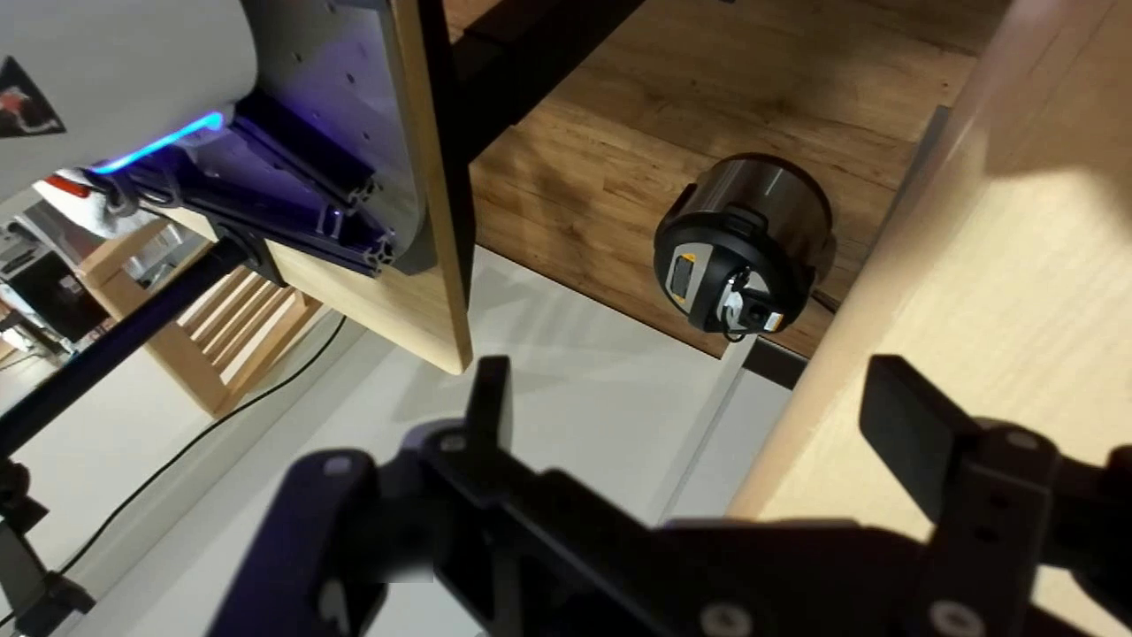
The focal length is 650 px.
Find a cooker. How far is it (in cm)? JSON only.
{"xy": [742, 247], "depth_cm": 112.0}
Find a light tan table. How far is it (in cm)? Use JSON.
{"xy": [1044, 336], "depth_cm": 30.7}
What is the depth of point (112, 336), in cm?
59.9
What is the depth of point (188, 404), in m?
1.531
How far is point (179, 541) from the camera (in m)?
1.482
